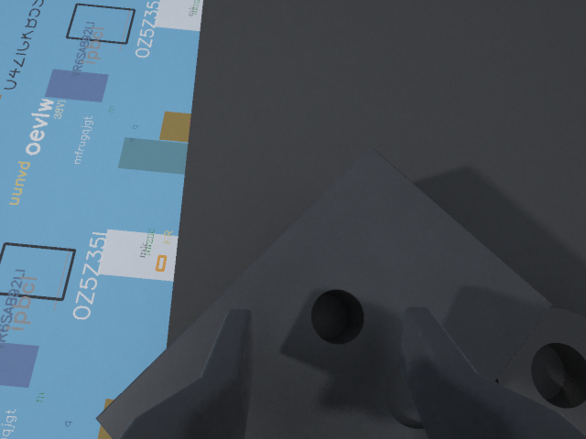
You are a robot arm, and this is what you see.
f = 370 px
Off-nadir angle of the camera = 15 deg
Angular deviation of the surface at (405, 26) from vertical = 90 deg
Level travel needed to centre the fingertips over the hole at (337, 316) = 1.0 centimeters
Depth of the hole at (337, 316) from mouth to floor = 3.7 centimeters
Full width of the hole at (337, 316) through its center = 2.0 centimeters
